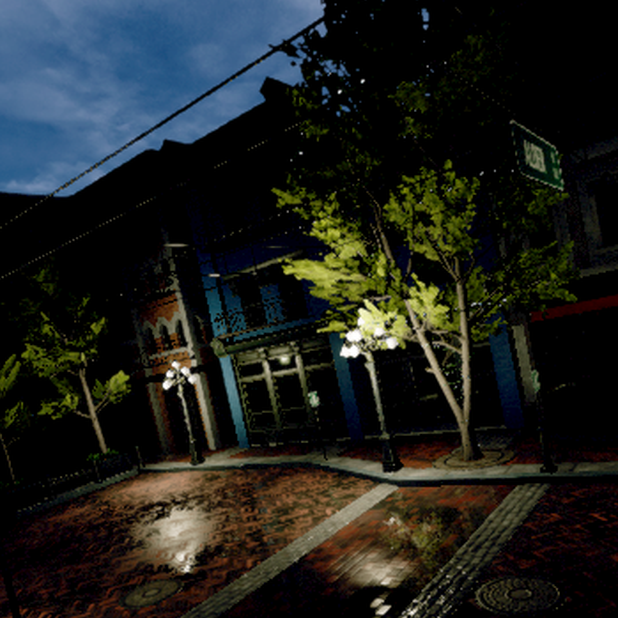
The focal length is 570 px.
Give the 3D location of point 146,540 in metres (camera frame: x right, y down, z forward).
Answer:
(-3.59, 5.11, 11.78)

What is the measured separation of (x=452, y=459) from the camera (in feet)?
42.6

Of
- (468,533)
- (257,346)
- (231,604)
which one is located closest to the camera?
(231,604)

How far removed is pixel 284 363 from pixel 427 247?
8.40 m

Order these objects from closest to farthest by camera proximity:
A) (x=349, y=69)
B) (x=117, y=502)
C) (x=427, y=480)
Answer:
(x=427, y=480), (x=349, y=69), (x=117, y=502)

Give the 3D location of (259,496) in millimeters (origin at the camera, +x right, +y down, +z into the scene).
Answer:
(-1262, 4736, 13669)

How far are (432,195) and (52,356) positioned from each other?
46.3 feet

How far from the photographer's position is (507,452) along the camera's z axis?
1265cm

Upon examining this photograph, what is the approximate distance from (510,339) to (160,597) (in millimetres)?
10874

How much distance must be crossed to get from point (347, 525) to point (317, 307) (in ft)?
31.1

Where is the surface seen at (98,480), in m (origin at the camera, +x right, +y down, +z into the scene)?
(-7.57, 6.19, 19.41)

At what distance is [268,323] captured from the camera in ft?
65.8

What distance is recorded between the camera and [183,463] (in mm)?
20178

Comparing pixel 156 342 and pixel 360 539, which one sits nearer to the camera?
pixel 360 539

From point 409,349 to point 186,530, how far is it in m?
9.11

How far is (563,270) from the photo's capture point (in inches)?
485

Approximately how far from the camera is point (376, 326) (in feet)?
42.8

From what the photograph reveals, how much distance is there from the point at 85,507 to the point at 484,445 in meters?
11.8

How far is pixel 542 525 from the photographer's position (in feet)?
28.0

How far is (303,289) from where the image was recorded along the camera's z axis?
62.6 feet

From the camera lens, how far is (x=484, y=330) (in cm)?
1268

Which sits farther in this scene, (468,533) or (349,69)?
(349,69)

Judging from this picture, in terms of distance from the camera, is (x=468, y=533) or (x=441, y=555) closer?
(x=441, y=555)
